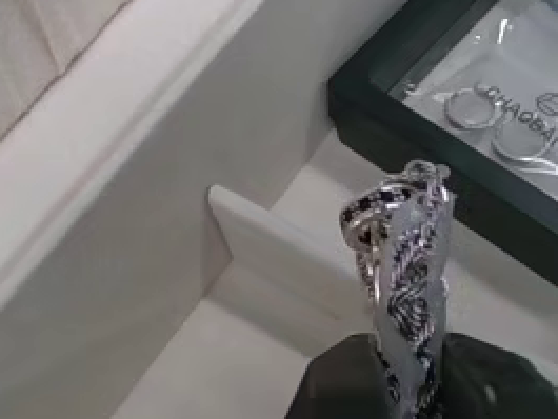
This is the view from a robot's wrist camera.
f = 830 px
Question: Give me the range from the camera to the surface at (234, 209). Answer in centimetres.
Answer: 15.9

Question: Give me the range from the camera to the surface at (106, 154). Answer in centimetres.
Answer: 14.2

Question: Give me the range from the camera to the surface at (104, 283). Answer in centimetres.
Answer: 14.8

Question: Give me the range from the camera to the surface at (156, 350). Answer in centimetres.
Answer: 17.2

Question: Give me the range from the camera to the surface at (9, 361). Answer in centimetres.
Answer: 13.6

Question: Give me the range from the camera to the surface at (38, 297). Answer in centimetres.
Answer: 13.6

